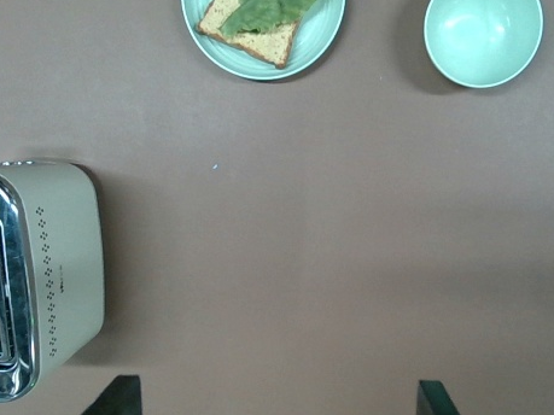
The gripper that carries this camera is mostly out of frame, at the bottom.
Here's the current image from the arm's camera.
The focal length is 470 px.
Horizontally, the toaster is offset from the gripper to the left.
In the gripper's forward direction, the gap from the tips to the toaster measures 30 cm.
